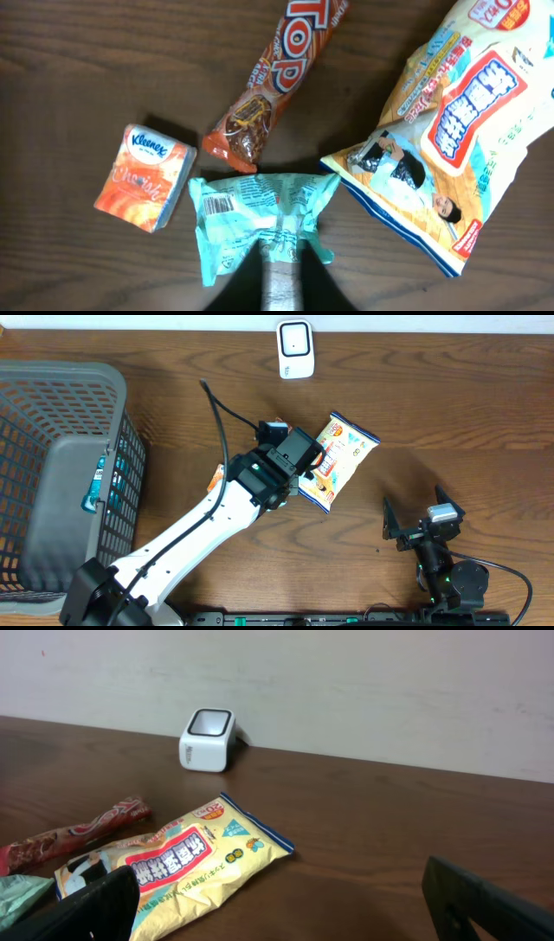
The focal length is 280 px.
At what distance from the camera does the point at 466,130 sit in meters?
0.20

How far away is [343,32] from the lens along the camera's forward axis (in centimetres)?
24.1

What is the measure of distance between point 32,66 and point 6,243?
160mm

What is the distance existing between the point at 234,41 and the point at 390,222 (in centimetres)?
19.6

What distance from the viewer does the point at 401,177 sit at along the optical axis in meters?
0.19

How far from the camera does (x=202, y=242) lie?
0.703 ft

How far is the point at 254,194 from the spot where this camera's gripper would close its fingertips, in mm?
120

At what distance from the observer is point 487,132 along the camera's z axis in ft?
0.67

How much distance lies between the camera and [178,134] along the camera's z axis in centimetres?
24.4

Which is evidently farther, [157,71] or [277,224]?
[157,71]

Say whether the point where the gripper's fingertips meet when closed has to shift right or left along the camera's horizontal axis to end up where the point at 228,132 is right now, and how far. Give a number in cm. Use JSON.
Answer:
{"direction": "left", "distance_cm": 3.9}

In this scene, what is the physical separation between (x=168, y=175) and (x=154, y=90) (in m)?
0.08

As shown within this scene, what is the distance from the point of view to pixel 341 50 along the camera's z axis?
0.24 meters

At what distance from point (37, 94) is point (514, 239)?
43.0cm

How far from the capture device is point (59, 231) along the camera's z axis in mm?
246

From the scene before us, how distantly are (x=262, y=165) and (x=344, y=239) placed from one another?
9.3cm

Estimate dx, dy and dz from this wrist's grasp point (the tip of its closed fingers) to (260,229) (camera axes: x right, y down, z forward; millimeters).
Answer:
(-13, 21, 114)

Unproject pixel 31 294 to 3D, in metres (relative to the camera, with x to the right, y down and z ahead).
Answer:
(-0.218, 0.122, 0.245)

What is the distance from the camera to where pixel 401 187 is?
19.4 cm

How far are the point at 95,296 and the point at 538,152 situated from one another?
15.68 inches

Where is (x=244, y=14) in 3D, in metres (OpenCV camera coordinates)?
(-0.030, -0.124, 0.244)

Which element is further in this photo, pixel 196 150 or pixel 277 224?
pixel 196 150

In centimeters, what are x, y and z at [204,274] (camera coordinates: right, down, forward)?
(-5.7, 9.2, 21.5)

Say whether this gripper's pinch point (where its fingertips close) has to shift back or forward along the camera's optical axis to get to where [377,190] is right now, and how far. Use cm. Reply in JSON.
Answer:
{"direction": "forward", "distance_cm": 10.6}

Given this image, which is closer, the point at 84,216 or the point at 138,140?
the point at 138,140
